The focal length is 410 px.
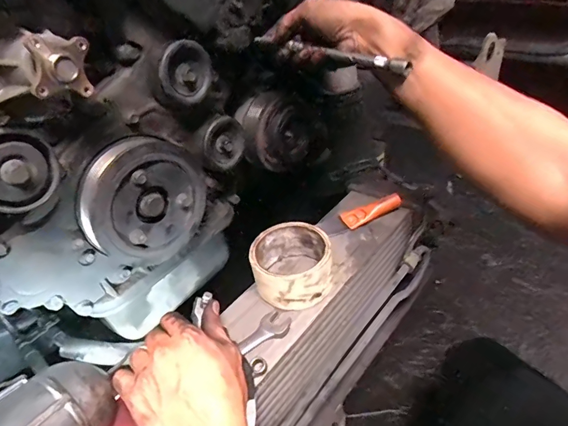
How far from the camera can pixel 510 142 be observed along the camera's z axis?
37.5 centimetres

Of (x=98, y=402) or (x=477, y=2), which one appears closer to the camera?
(x=98, y=402)

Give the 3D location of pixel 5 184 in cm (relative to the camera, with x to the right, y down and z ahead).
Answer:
(-25.4, -2.6, 36.3)

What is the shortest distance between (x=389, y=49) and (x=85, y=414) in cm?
45.4

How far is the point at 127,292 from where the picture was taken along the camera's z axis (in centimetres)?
50.6

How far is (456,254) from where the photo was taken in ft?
3.891

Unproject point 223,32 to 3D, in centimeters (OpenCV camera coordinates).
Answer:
(-7.5, -22.4, 50.5)

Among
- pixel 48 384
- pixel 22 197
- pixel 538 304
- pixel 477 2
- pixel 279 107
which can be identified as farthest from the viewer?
pixel 538 304

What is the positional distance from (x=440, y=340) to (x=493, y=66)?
67.0cm

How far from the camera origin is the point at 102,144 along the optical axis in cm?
45.6

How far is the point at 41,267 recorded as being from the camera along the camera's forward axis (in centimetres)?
43.9

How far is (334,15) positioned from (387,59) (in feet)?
0.272

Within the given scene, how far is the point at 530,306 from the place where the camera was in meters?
1.083

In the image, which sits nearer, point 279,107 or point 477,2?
point 279,107

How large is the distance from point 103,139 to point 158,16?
0.148 meters

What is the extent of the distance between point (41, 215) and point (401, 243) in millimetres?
430

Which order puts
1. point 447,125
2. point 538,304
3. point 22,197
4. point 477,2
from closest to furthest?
point 22,197, point 447,125, point 477,2, point 538,304

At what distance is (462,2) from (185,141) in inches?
33.83

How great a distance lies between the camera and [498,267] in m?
1.122

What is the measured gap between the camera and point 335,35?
1.547 feet

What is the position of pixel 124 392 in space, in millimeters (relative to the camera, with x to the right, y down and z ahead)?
(-137, 154, 346)

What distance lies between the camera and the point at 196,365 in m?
0.343

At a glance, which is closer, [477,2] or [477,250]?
[477,2]
